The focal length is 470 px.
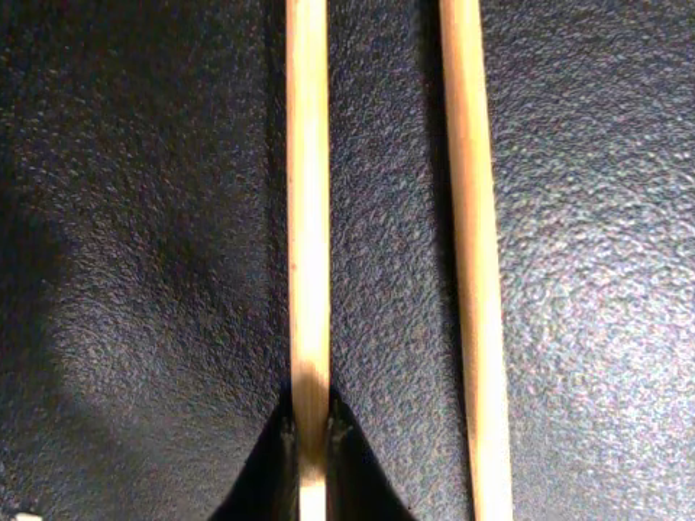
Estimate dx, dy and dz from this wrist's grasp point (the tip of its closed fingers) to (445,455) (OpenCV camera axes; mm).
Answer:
(28, 7, 5)

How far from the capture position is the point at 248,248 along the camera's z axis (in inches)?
3.30

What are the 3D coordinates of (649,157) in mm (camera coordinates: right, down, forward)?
(50, -17, 81)

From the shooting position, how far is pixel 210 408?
94mm

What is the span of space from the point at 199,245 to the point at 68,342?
33mm

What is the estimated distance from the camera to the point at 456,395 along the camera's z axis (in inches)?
3.77

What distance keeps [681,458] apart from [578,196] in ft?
0.21

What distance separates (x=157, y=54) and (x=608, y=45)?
0.07 metres

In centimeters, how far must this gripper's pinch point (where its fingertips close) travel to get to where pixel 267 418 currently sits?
0.9

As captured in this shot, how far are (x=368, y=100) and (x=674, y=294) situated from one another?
0.07 metres

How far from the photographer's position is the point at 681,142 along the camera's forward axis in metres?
0.08

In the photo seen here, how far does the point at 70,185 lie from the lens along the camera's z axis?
0.08m

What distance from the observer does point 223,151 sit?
0.257 ft

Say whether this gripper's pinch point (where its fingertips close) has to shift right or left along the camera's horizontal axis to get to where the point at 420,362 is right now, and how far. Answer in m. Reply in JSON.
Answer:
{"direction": "right", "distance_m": 0.021}

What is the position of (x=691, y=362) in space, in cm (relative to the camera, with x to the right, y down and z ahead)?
(6.7, 2.0, 9.6)

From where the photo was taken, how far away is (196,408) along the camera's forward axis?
9.4 centimetres

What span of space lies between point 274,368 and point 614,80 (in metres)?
0.08

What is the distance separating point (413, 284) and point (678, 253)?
0.05 m

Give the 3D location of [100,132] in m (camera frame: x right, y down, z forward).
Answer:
(-0.041, -0.021, 0.076)

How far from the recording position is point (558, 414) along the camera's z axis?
0.10m

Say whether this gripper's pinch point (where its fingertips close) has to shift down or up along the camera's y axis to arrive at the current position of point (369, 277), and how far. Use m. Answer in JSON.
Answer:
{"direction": "up", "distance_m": 0.031}

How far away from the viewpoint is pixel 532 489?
0.10m
